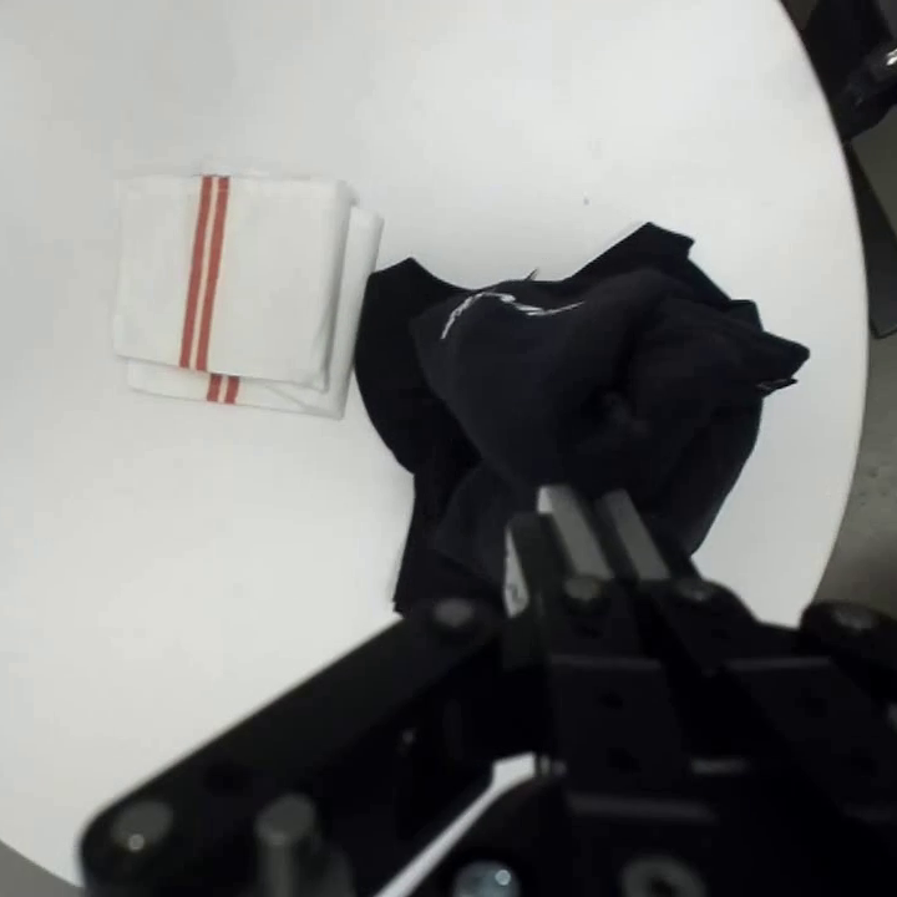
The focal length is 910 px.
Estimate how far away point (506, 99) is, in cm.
61.0
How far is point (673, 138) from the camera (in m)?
0.588
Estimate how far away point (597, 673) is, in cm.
10.4
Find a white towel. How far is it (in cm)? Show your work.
Position in the image: (232, 247)
Opposite edges: (212, 372), (239, 177)
Size in the image = √((239 - 212)² + (372 - 177)²) = 197 px
Real size ≈ 13.8 cm
Depth = focal length × real size / size in the image = 910 × 13.8 / 197 = 63.7 cm
